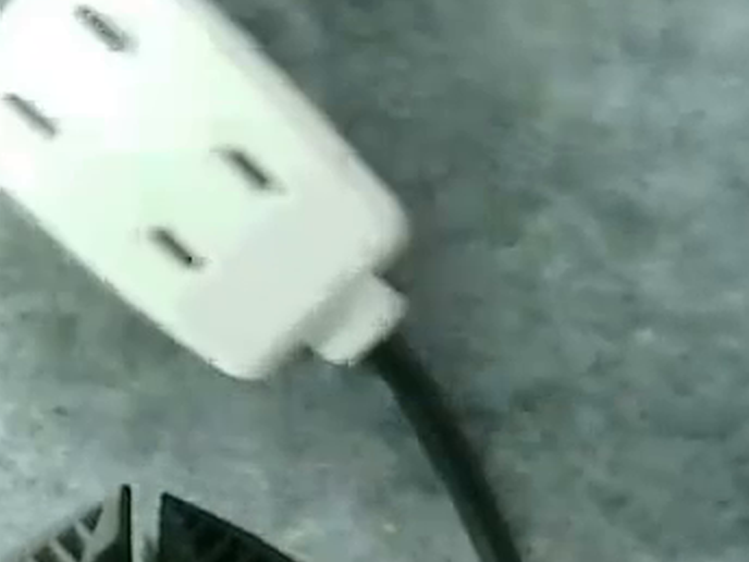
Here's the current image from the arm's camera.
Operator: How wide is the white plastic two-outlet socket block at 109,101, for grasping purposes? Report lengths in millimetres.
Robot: 31 mm
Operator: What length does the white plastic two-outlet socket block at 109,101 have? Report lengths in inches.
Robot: 2.3 in
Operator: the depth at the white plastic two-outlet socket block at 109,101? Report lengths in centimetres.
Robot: 10.7 cm
